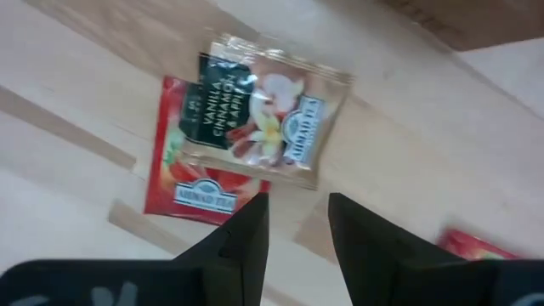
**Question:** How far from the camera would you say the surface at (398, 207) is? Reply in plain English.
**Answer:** The camera sees the surface at (398, 207) at a depth of 16 cm.

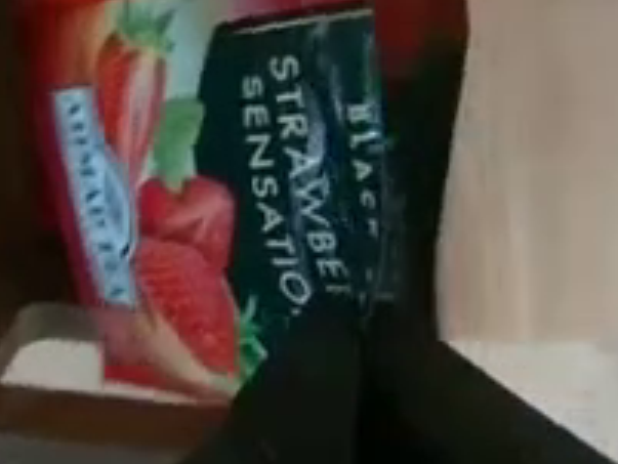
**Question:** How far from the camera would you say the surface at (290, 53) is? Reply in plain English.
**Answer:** The camera sees the surface at (290, 53) at a depth of 12 cm.

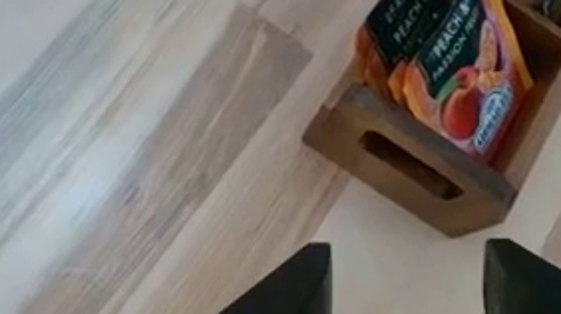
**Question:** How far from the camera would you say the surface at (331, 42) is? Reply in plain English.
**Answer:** The camera sees the surface at (331, 42) at a depth of 29 cm.

